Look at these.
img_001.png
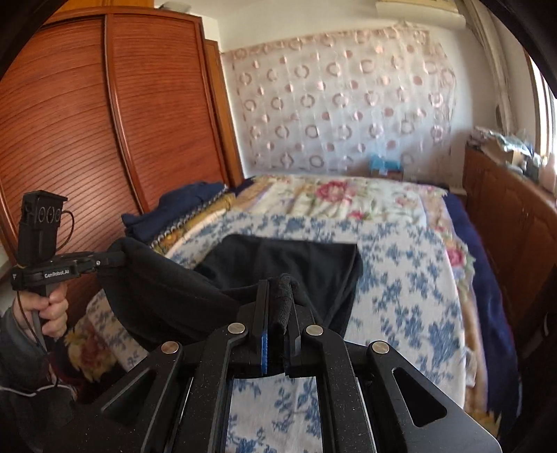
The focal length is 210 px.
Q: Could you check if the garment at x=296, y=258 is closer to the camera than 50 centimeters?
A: Yes
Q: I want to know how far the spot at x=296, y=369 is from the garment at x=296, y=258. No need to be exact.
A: 28 centimeters
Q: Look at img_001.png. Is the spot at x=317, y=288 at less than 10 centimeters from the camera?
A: No
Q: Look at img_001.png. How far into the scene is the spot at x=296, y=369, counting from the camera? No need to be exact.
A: 6 centimeters
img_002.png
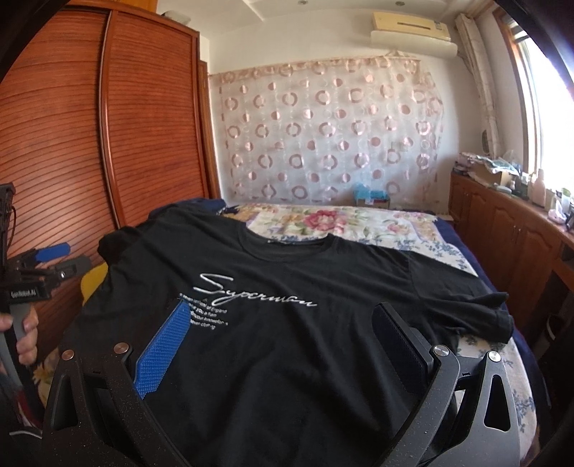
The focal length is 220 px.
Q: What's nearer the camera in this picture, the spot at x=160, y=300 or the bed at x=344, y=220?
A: The spot at x=160, y=300
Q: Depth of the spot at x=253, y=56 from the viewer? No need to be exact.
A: 171 centimeters
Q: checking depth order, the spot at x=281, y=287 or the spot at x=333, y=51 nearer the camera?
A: The spot at x=281, y=287
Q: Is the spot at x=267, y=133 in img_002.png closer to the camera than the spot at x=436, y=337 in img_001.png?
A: No
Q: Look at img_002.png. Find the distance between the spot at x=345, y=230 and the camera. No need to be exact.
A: 114 centimeters
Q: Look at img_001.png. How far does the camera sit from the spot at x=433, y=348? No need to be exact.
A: 17 centimeters
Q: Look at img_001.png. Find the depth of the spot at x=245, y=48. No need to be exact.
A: 166 centimeters
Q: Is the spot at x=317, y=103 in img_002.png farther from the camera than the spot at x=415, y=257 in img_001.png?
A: Yes
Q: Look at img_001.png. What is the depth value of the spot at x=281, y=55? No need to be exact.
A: 160 centimeters
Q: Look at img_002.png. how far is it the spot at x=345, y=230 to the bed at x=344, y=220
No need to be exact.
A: 15 centimeters
